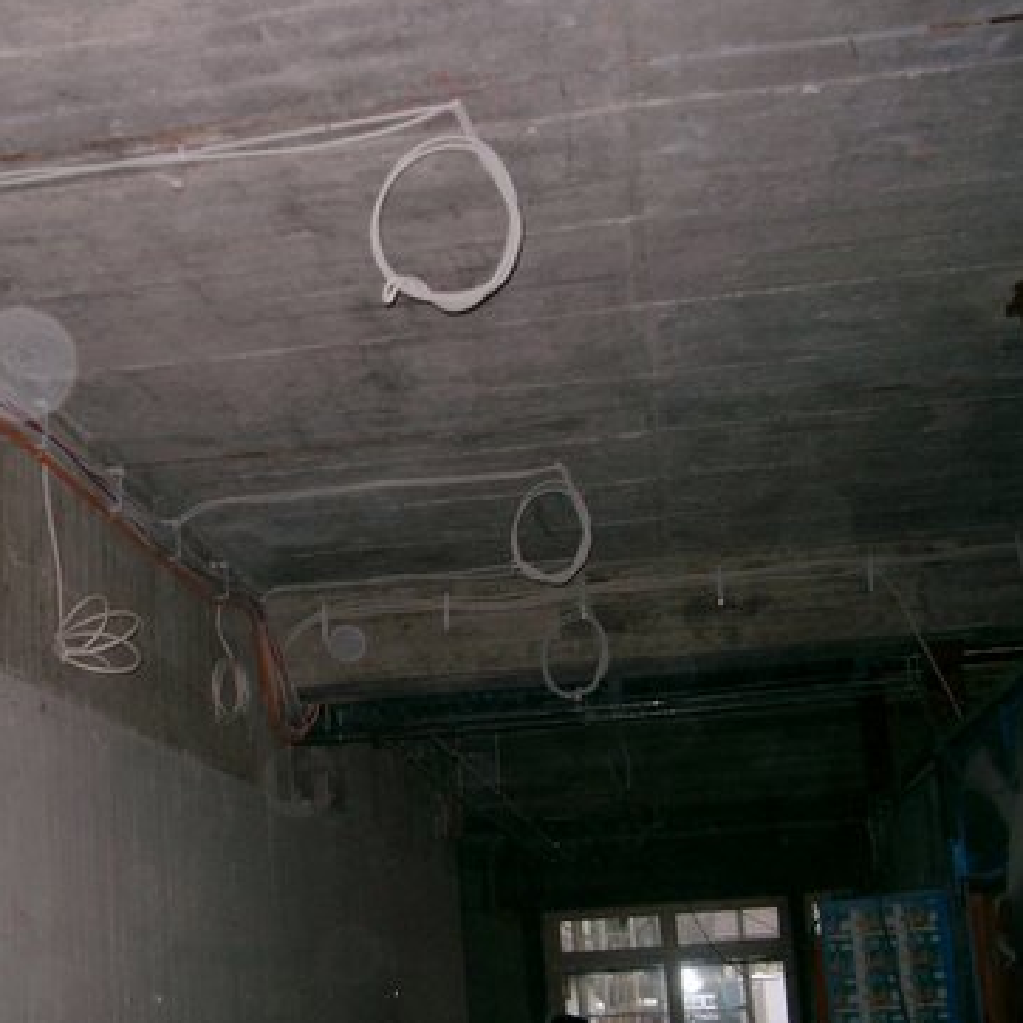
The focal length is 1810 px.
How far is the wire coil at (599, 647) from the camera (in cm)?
667.1
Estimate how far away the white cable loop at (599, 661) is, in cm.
667.1
